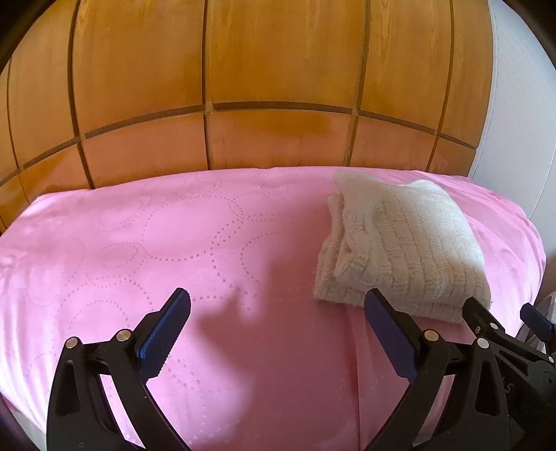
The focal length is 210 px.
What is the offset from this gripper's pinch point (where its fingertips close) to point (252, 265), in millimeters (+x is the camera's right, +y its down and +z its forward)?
(-25, 6, 109)

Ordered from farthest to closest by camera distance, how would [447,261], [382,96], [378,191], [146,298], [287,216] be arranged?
[382,96] → [287,216] → [378,191] → [146,298] → [447,261]

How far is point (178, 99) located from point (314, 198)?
374 millimetres

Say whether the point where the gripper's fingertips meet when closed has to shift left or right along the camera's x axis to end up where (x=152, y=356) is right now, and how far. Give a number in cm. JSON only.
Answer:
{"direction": "left", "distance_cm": 4.8}

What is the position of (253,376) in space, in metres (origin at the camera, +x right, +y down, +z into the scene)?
(-0.017, 0.121, 0.146)

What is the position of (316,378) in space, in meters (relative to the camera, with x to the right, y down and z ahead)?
(0.035, 0.126, 0.145)

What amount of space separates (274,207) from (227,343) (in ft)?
0.726

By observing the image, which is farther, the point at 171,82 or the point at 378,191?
the point at 171,82

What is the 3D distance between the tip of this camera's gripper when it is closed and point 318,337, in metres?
0.088

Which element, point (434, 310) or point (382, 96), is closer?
point (434, 310)

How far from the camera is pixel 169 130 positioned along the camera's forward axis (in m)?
0.425

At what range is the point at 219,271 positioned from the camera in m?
0.232

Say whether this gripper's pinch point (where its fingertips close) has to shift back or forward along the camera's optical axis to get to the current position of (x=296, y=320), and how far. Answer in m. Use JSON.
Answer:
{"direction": "forward", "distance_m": 0.057}

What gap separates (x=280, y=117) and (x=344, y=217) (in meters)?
0.364

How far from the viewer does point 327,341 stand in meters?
0.172

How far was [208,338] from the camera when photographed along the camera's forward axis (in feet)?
0.555

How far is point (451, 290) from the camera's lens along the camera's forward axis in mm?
138

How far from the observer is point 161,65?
313 mm

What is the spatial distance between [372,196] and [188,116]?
1.398ft

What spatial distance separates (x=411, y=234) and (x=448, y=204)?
0.377 feet

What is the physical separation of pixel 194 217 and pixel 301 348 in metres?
0.245

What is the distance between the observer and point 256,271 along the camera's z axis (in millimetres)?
234

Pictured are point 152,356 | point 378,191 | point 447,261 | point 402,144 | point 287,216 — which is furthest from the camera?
point 402,144

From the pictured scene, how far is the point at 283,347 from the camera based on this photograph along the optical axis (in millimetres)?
168

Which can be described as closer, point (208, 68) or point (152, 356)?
point (152, 356)

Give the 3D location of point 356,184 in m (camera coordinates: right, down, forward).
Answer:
(0.107, -0.059, 0.263)

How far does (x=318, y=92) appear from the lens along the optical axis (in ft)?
1.388
